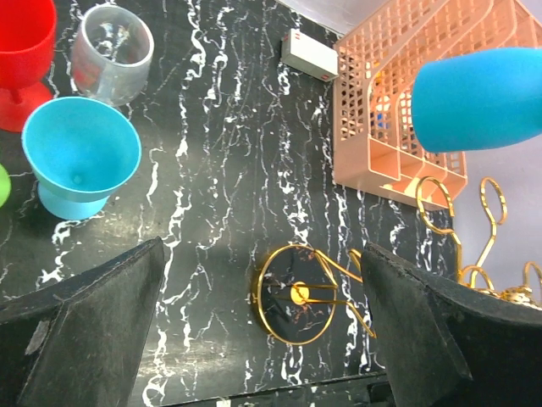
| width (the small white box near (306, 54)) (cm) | 6.3 |
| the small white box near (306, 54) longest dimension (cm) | 12.2 |
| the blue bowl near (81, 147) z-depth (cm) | 32.3 |
